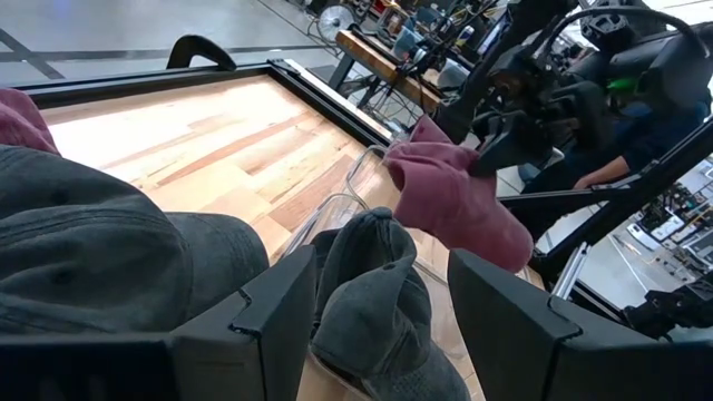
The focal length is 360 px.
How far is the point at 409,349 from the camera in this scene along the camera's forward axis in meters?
0.28

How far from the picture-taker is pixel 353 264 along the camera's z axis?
0.31 m

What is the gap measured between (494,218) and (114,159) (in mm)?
421

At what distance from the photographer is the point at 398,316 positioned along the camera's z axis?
27.0cm

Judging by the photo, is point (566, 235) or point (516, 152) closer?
point (516, 152)

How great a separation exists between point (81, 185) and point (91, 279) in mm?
76

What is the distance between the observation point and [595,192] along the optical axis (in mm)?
728

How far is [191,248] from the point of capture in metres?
0.30

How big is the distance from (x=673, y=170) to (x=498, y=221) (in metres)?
0.50

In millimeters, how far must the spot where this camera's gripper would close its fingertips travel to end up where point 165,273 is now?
218

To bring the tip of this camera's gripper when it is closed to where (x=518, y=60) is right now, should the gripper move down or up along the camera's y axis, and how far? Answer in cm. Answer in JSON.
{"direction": "up", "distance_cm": 17.6}

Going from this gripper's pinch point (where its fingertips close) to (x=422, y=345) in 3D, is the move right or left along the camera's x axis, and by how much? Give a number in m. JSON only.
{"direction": "right", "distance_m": 0.041}

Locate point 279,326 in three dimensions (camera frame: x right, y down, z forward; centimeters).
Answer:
(-1.6, 2.4, 7.1)

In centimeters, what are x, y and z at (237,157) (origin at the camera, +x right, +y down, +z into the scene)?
(-17.3, -6.5, 51.4)

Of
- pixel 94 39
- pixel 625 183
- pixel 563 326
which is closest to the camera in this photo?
pixel 563 326

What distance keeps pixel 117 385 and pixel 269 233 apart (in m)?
0.41

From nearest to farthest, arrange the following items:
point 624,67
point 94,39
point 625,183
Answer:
point 624,67 → point 625,183 → point 94,39

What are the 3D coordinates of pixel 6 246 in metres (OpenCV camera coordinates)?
(-0.214, 0.026, 0.217)

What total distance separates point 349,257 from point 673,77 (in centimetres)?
34.2

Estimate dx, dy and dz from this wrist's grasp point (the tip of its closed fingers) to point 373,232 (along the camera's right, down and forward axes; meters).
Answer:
(0.002, 0.006, 0.200)

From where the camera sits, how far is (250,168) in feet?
1.66

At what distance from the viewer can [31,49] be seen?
187.7cm

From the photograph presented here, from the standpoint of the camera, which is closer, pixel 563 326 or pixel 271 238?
pixel 563 326

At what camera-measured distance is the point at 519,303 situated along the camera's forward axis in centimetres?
7.0

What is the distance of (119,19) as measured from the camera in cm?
261.2

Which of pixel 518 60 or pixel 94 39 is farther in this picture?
pixel 94 39

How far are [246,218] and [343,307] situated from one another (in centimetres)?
22.4
